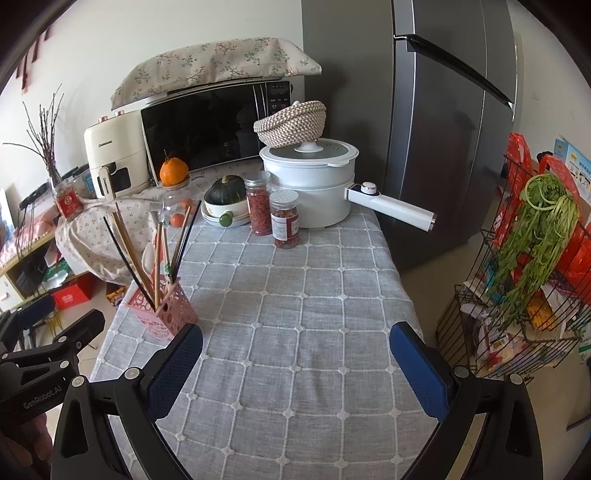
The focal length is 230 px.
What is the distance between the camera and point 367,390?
0.27 metres

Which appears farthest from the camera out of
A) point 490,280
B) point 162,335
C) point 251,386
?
point 490,280

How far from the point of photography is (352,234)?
0.53 metres

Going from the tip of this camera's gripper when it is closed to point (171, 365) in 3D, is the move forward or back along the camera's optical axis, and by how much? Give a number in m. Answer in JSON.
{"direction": "back", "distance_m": 0.055}

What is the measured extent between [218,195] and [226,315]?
31.1 centimetres

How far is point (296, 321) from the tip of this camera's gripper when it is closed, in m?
0.25

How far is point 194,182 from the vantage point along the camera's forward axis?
582 mm

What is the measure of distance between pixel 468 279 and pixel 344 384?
1.505 feet

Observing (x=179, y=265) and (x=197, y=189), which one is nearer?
(x=179, y=265)

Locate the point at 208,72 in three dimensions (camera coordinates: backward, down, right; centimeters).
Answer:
(-41.3, -49.2, -23.3)

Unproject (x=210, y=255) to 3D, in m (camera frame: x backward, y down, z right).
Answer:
(-0.492, -0.010, -0.196)

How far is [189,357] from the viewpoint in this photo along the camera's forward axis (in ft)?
0.29

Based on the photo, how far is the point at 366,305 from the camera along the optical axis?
14.98 inches

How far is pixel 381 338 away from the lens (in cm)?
32.9

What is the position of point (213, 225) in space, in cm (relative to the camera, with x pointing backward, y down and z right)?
(-57.7, -9.1, -22.5)

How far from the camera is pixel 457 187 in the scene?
642 millimetres

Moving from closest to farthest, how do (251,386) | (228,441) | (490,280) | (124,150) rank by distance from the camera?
(228,441) → (251,386) → (490,280) → (124,150)

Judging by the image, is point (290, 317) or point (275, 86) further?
point (275, 86)

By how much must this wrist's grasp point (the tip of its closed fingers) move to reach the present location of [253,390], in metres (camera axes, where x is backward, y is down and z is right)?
(-0.148, 0.146, -0.062)

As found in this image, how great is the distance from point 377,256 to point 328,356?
24.9 centimetres

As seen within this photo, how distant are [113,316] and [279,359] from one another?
2.757 ft

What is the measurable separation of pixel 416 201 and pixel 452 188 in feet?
0.68

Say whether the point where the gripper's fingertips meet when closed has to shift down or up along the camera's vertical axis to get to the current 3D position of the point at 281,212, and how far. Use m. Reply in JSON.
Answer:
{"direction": "up", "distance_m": 0.131}

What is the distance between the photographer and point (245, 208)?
1.730 ft

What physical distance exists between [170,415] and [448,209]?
3.173 feet

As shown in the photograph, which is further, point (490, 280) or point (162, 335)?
point (490, 280)

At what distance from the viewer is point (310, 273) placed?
44.6cm
